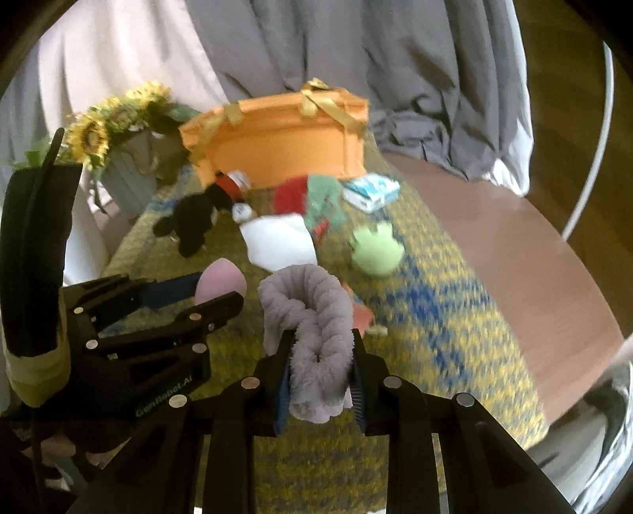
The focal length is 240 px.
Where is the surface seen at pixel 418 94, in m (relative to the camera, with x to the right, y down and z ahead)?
(0.224, -0.405, 0.414)

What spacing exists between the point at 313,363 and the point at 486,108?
0.512 m

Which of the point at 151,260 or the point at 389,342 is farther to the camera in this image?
the point at 151,260

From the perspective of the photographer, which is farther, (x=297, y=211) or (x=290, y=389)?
(x=297, y=211)

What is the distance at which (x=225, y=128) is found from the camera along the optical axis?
285 mm

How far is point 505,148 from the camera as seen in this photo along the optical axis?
0.356 metres

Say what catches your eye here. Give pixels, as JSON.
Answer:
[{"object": "lilac fuzzy band", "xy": [312, 316]}]

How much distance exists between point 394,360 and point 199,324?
0.149 meters

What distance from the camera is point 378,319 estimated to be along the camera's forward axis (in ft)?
0.692

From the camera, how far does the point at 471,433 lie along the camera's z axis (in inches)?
1.79

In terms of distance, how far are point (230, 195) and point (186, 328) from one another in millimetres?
228

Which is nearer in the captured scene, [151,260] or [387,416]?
[387,416]

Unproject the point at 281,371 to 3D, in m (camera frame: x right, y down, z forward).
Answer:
(-0.014, 0.035, 0.080)

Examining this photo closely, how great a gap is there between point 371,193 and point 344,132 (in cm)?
11.1

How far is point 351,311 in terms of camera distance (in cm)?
10.9

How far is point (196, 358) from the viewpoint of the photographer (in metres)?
0.085

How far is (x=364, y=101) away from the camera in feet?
0.938

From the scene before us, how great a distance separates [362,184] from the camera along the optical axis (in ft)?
1.071
